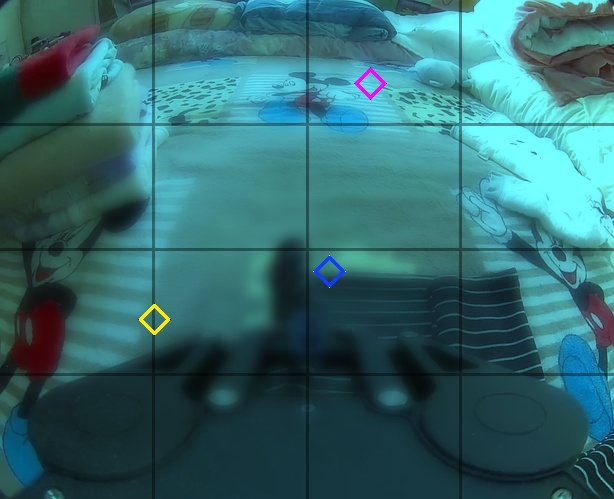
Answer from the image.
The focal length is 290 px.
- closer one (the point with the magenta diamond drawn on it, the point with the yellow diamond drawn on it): point with the yellow diamond drawn on it
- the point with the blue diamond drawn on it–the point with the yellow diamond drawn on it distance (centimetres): 14
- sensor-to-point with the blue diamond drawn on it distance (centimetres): 22
